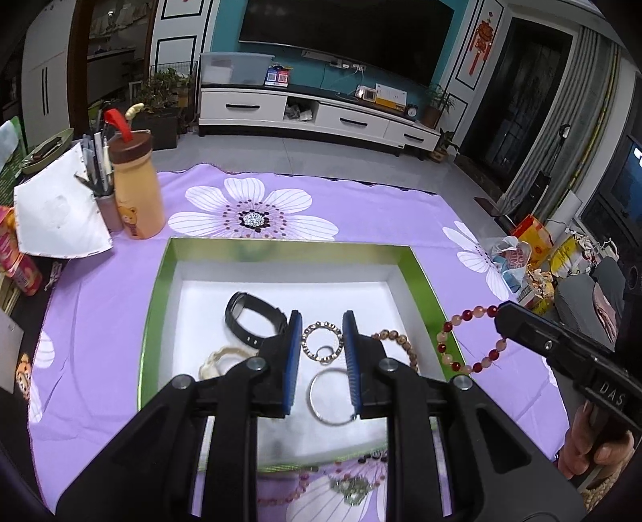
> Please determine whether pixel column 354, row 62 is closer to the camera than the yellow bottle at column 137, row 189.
no
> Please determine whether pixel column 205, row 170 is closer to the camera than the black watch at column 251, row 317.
no
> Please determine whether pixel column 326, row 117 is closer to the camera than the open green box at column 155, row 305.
no
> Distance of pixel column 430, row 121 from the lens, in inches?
roughly 78.2 inches
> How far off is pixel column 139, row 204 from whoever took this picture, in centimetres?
roughly 25.3 centimetres
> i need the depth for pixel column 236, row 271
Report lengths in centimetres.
roughly 26.6 centimetres
